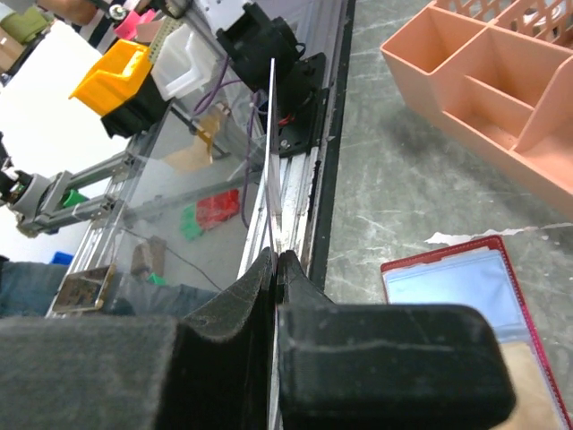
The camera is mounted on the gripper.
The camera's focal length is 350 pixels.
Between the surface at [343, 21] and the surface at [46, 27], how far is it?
The 3D distance between the surface at [46, 27] and the surface at [343, 21] comes to 276.4 centimetres.
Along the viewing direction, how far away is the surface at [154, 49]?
Looking through the camera, the surface at [154, 49] is about 87.2 centimetres away.
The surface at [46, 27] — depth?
The range from the camera to the surface at [46, 27] is 244.5 centimetres.
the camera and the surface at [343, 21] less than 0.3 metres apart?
no
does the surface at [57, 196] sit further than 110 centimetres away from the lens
no
